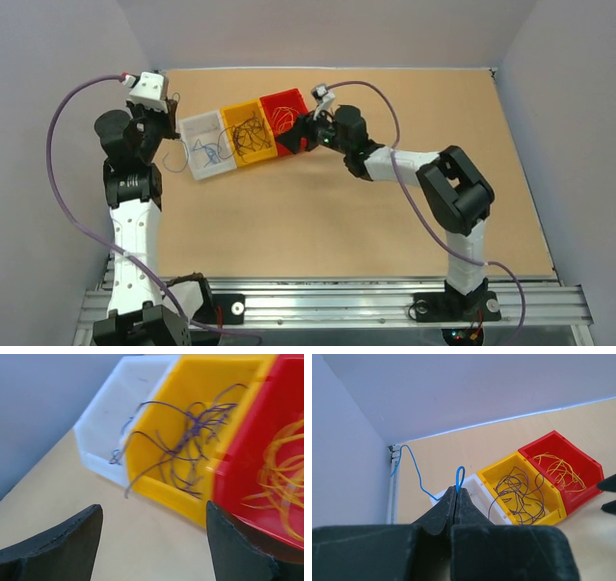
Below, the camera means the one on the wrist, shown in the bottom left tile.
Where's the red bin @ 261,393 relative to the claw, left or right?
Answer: Right
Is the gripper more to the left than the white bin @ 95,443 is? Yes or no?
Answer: No
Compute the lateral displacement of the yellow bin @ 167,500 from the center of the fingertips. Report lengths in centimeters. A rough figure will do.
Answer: Right 1cm
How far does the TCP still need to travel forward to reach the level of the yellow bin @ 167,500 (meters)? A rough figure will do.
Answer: Approx. 0.08m
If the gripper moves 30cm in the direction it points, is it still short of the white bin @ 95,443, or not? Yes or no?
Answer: No
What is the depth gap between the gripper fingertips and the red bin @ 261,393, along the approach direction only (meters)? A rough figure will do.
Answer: Approx. 0.12m
